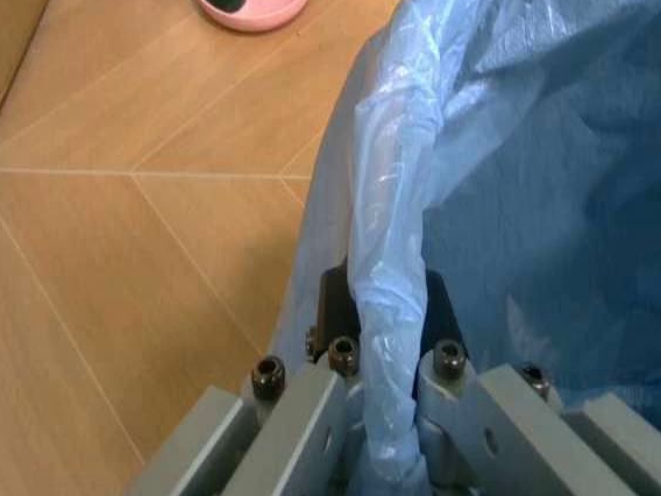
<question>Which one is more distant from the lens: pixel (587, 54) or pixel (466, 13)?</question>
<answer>pixel (587, 54)</answer>
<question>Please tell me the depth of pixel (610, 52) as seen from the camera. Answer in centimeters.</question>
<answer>15.9 cm</answer>
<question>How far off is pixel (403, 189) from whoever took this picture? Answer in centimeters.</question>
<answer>10.0 cm</answer>
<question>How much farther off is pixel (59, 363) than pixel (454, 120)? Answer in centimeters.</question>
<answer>23.9 cm</answer>
